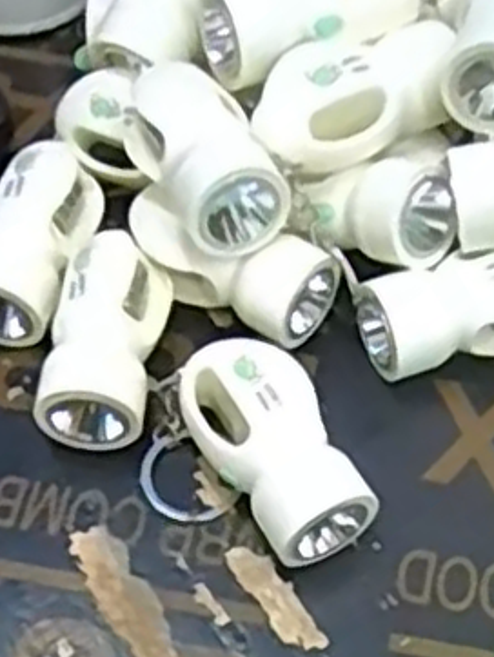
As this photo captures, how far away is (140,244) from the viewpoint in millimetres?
353

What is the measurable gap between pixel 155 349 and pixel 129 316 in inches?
0.52

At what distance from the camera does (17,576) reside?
12.17 inches

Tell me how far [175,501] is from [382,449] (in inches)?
2.45

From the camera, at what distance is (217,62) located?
0.358 meters

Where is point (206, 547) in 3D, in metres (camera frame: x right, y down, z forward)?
(-0.011, 0.060, 0.313)

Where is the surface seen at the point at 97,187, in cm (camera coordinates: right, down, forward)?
(-4.7, -4.4, 37.8)

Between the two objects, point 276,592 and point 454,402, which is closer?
point 276,592

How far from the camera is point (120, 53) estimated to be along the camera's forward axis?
37.9cm

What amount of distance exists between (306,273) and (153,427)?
62 mm

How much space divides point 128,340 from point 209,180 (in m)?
0.050

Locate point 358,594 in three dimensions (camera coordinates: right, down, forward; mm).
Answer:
(30, 72, 304)

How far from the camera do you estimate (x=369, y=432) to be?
336 millimetres

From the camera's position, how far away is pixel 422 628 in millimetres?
298

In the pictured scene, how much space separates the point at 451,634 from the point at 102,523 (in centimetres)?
10.1

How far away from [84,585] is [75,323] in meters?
0.074

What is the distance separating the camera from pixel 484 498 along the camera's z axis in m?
0.321

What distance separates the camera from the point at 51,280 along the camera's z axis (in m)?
0.346

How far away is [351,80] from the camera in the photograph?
0.335 metres

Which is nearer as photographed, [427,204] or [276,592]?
[276,592]
